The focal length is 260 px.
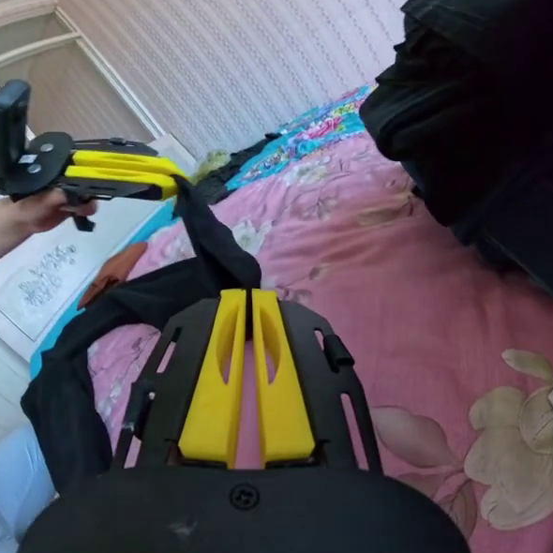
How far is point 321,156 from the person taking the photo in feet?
2.051

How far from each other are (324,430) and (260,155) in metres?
1.382

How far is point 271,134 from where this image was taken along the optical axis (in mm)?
1351

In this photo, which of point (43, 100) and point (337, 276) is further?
point (43, 100)

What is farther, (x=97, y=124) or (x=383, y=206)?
(x=97, y=124)

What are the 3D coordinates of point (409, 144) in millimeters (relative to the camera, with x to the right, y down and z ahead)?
(78, -76, 133)

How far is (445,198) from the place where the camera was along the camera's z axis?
0.158 m

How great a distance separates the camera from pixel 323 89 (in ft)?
4.986

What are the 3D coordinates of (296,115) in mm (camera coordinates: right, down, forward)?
(169, -1154, 1711)

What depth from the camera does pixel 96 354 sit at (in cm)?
50.9

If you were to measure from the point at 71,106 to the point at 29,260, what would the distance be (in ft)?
5.639

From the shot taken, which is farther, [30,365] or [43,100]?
[43,100]

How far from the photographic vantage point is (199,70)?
1.565 m

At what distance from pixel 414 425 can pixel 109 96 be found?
2786mm

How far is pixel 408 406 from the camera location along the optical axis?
149 millimetres

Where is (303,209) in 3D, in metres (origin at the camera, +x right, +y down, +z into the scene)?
(0.048, -0.117, 0.456)

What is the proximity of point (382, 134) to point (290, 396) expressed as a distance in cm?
15.4

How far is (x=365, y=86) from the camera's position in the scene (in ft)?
4.372

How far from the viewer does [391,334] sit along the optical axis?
0.197 meters

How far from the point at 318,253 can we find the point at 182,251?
0.476 meters

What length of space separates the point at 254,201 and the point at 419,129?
1.799 ft

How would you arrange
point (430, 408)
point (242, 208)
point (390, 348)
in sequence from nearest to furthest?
point (430, 408), point (390, 348), point (242, 208)

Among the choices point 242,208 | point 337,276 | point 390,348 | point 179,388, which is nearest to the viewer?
point 179,388
